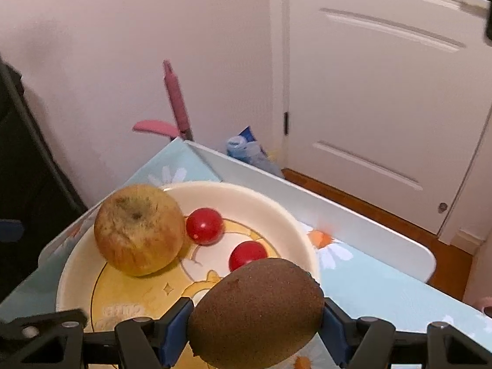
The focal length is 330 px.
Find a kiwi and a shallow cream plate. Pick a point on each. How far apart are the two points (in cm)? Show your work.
Kiwi: at (264, 311), depth ≈ 11.7 cm
Shallow cream plate: at (110, 297), depth ≈ 24.9 cm
Difference in the image plane ≈ 12.5 cm
Depth difference = 24.9 - 11.7 = 13.2 cm
Distance = √(difference in the image plane² + depth difference²) = √(12.5² + 13.2²) = 18.2 cm
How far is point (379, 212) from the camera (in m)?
1.338
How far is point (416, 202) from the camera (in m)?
1.201
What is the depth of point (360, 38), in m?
0.913
